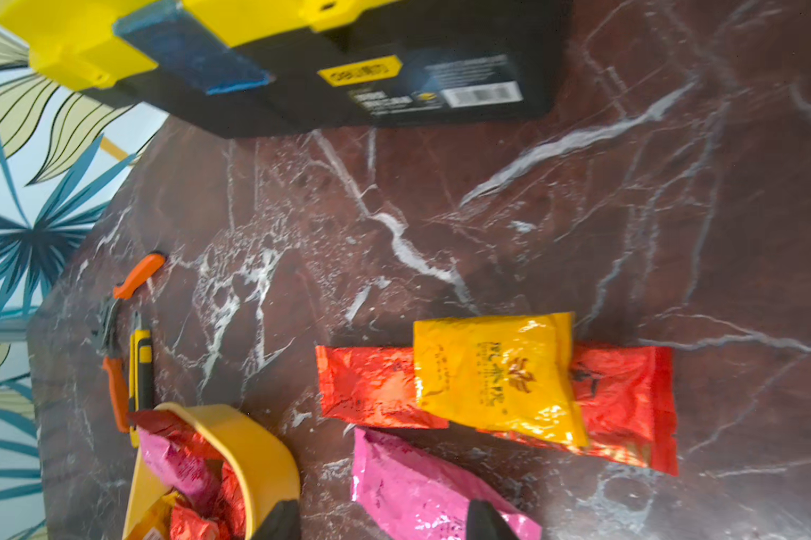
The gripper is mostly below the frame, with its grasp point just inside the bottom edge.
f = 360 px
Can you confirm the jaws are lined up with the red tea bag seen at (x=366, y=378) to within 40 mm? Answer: no
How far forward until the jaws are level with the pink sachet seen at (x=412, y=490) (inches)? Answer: 3.6 in
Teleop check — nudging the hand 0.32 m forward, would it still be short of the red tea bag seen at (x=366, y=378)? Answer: no
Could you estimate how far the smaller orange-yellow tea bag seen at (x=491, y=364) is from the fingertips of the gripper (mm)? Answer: 104 mm
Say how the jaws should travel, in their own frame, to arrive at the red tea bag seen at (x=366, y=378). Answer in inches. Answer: left: 0.5 in, down: 2.5 in and forward: 5.8 in
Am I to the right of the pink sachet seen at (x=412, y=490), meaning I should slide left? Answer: no
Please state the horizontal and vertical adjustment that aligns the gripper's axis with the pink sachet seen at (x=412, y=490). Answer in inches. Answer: right: 0.7 in and down: 4.0 in
